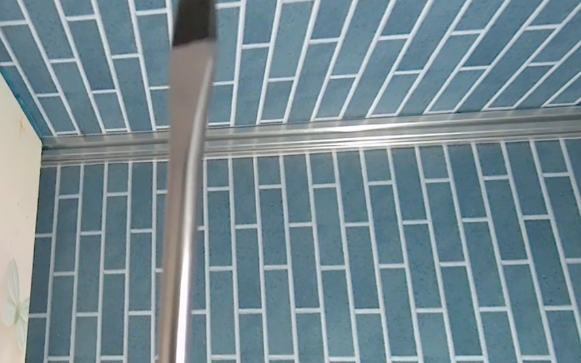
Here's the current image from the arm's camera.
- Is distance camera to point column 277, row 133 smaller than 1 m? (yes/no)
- Yes
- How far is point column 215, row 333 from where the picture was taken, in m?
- 0.640 m
